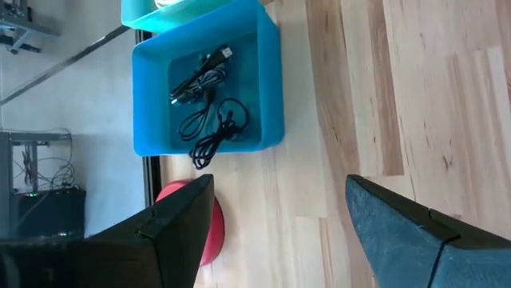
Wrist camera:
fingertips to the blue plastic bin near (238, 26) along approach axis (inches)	12
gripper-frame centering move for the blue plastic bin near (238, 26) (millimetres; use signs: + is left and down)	[+39, -90]
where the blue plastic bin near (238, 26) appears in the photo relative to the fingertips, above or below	above
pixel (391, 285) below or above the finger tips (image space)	below
